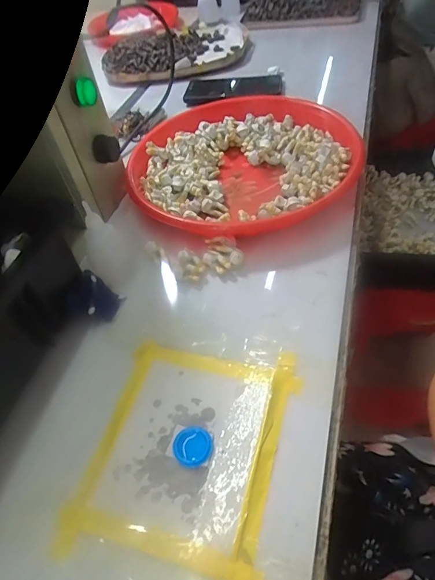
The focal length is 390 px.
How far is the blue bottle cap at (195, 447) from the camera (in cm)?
29.6
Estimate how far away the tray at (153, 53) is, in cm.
80.6
